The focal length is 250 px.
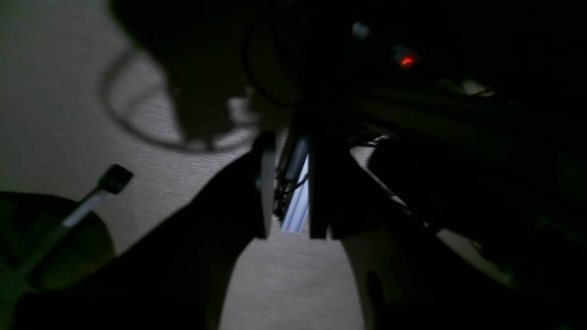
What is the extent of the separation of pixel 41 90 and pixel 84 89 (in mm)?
59

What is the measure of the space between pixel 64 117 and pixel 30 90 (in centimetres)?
5.2

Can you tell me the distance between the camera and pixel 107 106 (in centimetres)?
35.5

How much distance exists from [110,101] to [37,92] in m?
0.10

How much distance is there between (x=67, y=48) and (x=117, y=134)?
0.403 ft

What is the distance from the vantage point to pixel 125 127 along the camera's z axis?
369 mm

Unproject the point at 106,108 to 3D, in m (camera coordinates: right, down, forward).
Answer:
(-0.278, -0.085, 0.357)

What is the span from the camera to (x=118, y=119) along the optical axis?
1.193 feet

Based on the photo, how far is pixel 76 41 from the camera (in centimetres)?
32.3

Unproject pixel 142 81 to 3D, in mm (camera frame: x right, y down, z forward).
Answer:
(-219, -120, 348)

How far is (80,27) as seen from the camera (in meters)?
0.32

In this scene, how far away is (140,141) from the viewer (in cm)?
37.9

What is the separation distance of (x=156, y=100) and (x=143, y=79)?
3.1 centimetres

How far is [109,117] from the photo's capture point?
362mm

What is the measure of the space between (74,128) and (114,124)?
59 mm

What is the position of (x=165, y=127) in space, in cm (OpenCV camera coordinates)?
(-20.0, -6.0, 37.4)

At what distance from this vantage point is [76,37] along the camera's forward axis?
32.1 centimetres

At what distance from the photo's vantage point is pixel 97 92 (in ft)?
1.14
